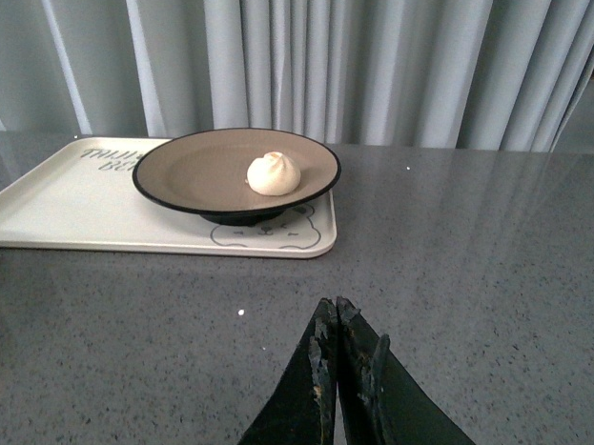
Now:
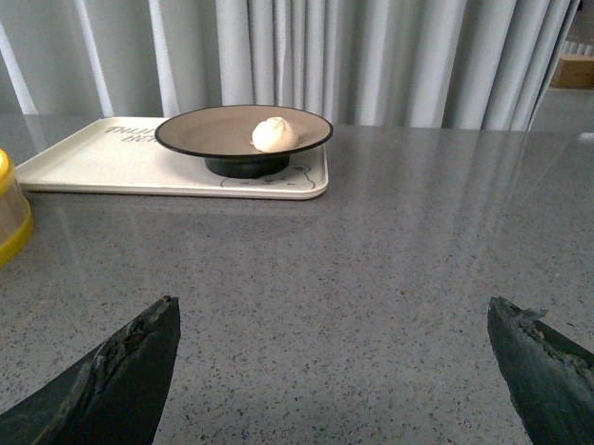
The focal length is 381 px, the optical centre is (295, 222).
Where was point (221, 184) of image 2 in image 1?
[211, 235]
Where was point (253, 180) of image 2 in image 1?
[248, 228]
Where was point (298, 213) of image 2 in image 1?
[303, 280]
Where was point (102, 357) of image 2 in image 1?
on the gripper
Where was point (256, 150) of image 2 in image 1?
[252, 190]
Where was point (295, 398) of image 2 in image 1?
out of view
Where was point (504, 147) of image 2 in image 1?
[529, 174]
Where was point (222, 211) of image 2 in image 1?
[212, 276]
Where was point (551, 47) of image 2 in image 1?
[583, 63]
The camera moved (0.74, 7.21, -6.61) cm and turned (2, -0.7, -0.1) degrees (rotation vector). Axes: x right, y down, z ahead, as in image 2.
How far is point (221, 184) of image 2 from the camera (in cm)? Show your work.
In image 1: (211, 235)
Lens distortion: small
Corrected for the turn = (211, 235) rotated by (-2, 0.7, 0.1) degrees = (216, 248)
Parallax in y = 248 - 184 = 64 px
Pixels from centre = 248 - 222 = 26 px
Depth = (focal length * move down - pixels from centre * move ahead) / parallax = (381 * 7.21 - 26 * (-6.61)) / 64 = (2747.01 - (-171.86)) / 64 = 2918.87 / 64 = 45.6 cm
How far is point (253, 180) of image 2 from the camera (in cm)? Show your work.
In image 1: (248, 228)
Lens distortion: small
Corrected for the turn = (248, 228) rotated by (-2, 0.7, 0.1) degrees = (253, 241)
Parallax in y = 241 - 180 = 61 px
Pixels from centre = 241 - 222 = 19 px
Depth = (focal length * move down - pixels from centre * move ahead) / parallax = (381 * 7.21 - 19 * (-6.61)) / 61 = (2747.01 - (-125.59)) / 61 = 2872.6 / 61 = 47.1 cm
